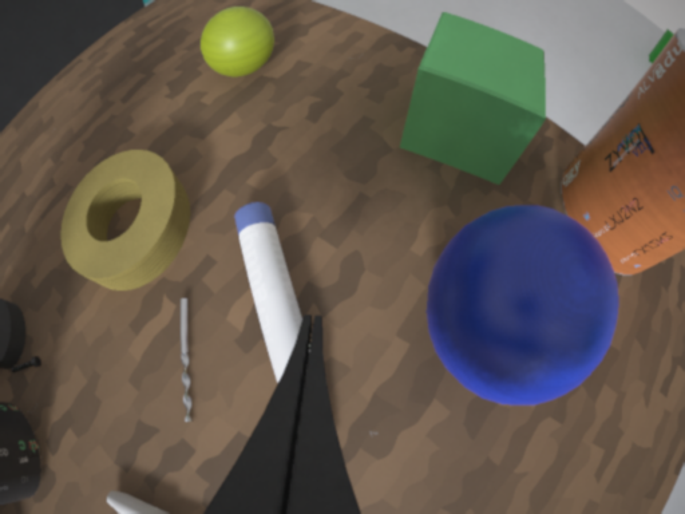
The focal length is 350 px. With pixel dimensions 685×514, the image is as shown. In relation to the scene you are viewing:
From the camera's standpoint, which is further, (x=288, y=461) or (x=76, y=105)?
(x=76, y=105)

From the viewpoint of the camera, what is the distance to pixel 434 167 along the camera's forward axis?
0.537 ft

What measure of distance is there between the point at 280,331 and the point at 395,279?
53 mm

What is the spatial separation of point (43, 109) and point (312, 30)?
0.717ft

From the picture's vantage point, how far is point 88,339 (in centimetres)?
13.1

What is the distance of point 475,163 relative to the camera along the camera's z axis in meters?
0.154

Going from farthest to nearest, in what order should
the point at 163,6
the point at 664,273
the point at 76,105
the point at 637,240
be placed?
the point at 163,6
the point at 76,105
the point at 664,273
the point at 637,240

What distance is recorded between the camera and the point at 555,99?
4.572 feet

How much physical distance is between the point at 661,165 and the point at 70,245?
247mm

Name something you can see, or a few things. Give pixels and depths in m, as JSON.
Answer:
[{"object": "ball", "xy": [522, 305], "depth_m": 0.077}, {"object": "block", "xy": [475, 98], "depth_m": 0.120}, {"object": "bolt", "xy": [28, 364], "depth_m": 0.120}, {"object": "can", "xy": [637, 170], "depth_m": 0.100}, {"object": "marker", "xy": [269, 283], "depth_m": 0.126}]

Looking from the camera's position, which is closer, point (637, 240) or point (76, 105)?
point (637, 240)

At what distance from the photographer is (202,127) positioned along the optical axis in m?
0.172

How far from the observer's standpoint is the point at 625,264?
13.2 centimetres

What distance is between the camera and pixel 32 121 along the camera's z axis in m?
0.182

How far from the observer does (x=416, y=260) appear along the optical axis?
0.147 meters

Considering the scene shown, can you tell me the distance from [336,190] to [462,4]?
89.23 inches

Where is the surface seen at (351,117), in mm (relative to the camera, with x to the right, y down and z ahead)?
(5, -74, 174)

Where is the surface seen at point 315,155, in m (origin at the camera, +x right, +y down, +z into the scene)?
(-0.013, -0.049, 0.165)
